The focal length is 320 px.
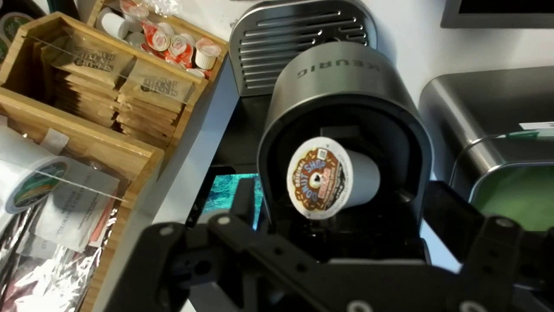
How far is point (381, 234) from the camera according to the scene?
0.783 feet

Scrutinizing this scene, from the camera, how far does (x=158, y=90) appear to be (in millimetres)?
334

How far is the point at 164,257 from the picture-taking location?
9.4 cm

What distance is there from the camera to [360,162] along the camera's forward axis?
0.196m

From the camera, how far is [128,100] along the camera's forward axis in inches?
13.19

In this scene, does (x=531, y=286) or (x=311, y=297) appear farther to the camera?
(x=531, y=286)

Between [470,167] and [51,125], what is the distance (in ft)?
1.269

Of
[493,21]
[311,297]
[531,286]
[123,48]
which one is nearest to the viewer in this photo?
[311,297]

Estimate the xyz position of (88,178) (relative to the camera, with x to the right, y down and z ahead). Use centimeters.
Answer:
(-15.3, 1.7, 25.4)

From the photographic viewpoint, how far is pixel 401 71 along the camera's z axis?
0.473 m

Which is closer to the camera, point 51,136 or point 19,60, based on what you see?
point 51,136

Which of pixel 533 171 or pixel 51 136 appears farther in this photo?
pixel 533 171

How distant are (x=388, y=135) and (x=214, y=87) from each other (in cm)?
32.3

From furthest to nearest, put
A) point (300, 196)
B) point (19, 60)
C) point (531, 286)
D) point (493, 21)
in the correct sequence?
point (493, 21) → point (19, 60) → point (300, 196) → point (531, 286)

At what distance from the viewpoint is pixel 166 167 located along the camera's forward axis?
30.9 cm

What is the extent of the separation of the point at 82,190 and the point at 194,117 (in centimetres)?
15.0

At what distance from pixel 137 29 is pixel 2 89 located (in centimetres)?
23.1

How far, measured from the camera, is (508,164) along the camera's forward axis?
1.015ft

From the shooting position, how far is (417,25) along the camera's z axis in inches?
17.01

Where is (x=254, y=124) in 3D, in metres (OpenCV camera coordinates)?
(-0.032, -0.043, 0.415)

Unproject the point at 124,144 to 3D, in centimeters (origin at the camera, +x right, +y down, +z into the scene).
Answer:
(-12.1, -1.0, 24.7)

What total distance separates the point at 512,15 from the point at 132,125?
49.4 cm

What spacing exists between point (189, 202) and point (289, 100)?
560mm
